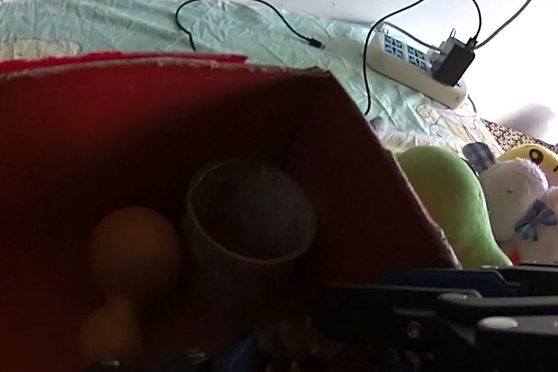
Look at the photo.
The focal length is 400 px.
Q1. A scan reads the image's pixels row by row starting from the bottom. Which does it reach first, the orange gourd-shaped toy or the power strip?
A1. The orange gourd-shaped toy

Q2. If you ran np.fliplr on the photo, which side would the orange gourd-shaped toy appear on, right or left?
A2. Right

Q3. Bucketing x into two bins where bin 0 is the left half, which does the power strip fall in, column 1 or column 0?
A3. Column 1

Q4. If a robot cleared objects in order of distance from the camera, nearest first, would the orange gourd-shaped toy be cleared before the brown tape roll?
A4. Yes

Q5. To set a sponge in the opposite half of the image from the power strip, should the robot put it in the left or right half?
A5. Left

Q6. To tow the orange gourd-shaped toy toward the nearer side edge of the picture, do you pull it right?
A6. No

